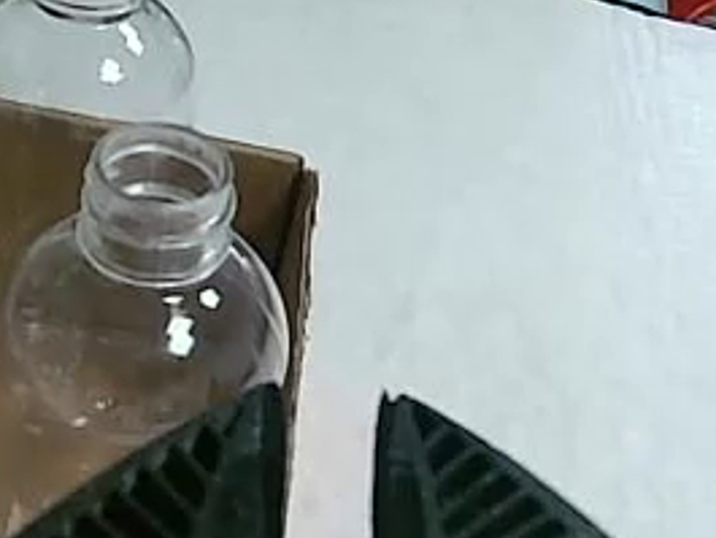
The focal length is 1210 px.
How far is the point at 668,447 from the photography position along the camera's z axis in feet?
0.956

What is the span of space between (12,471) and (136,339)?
0.126 ft

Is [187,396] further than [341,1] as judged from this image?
No

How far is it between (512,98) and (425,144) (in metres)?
0.045

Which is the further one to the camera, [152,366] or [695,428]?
[695,428]

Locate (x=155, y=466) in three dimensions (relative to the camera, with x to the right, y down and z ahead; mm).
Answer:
(-19, 18, 113)

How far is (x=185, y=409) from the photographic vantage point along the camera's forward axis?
157mm

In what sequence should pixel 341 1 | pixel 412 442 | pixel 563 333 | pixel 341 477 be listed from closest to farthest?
1. pixel 412 442
2. pixel 341 477
3. pixel 563 333
4. pixel 341 1

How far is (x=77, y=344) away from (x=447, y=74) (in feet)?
0.849

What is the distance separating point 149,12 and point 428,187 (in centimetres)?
15.5

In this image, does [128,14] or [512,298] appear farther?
[512,298]

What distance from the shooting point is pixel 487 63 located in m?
0.405

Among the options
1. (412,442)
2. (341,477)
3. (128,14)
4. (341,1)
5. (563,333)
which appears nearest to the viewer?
(412,442)

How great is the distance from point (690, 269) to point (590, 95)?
0.084 m

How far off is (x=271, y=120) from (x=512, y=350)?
10.4 centimetres

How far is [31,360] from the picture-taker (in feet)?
0.526

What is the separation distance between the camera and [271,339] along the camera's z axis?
0.538 feet

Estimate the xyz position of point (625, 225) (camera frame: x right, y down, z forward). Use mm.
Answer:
(78, -13, 354)

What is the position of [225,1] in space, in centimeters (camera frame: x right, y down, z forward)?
(-4.4, -8.9, 40.1)

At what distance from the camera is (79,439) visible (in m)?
0.161

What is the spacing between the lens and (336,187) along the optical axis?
0.339 metres

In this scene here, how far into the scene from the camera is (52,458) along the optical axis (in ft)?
0.545

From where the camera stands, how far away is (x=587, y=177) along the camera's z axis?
368mm
